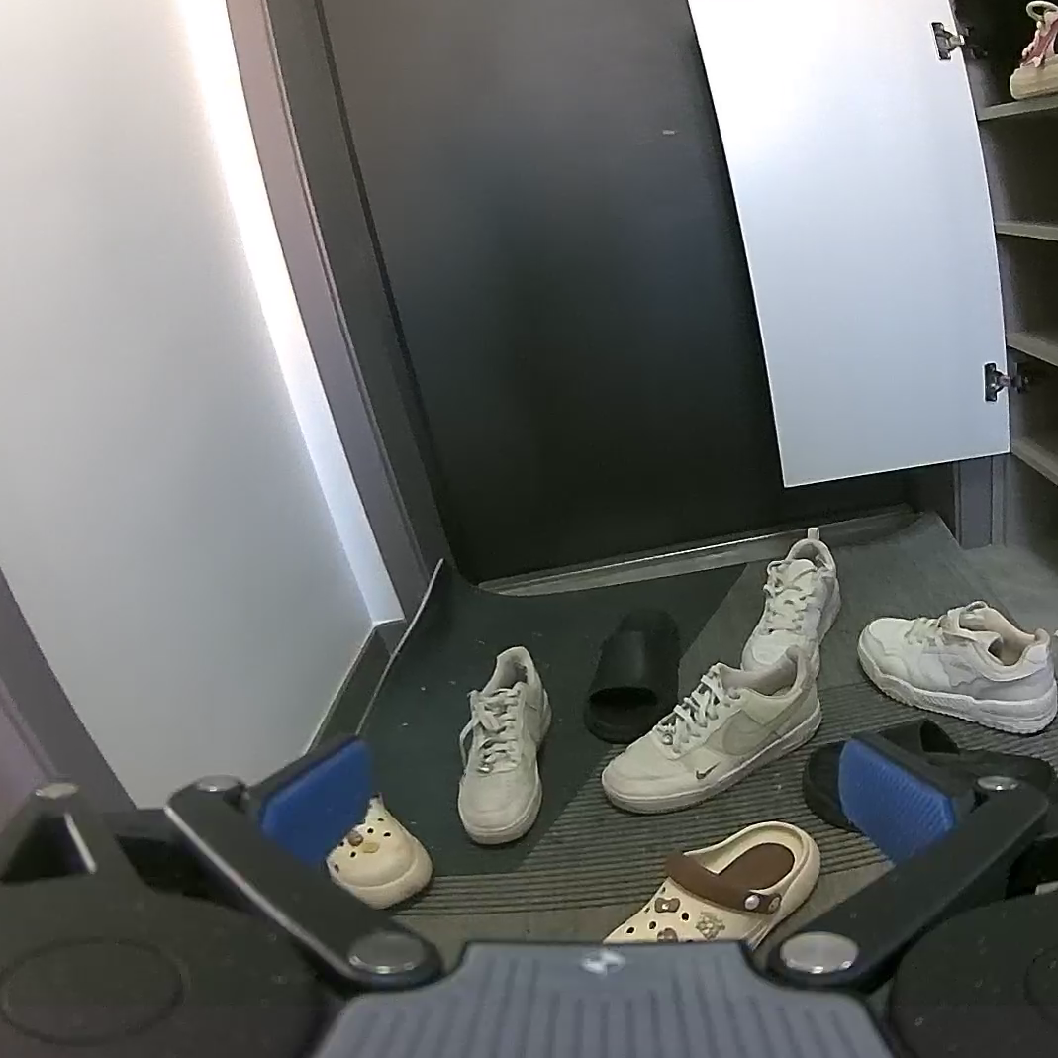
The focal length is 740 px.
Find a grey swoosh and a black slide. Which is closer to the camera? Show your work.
Grey swoosh: pixel (714, 735), depth ≈ 80.6 cm
Black slide: pixel (634, 673), depth ≈ 97.1 cm
Compare the depths: 80.6 < 97.1
Answer: grey swoosh
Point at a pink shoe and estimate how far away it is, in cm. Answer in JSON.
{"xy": [1052, 52], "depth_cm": 56.7}
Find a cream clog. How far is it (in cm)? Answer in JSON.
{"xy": [723, 894], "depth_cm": 59.5}
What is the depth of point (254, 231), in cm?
94.7
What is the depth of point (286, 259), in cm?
97.1
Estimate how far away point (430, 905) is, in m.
0.746
